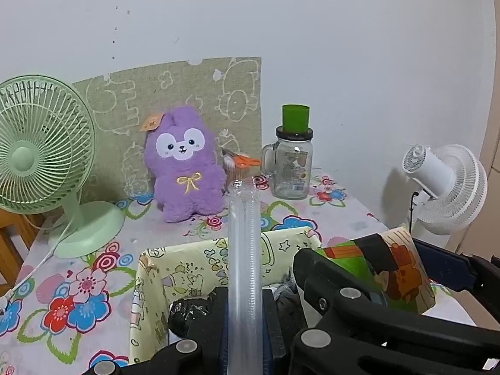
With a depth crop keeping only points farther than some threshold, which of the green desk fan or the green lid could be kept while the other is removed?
the green lid
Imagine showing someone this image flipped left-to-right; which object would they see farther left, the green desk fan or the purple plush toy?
the purple plush toy
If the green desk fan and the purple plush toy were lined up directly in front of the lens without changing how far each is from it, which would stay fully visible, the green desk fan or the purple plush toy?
the green desk fan
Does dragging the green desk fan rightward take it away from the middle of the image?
no
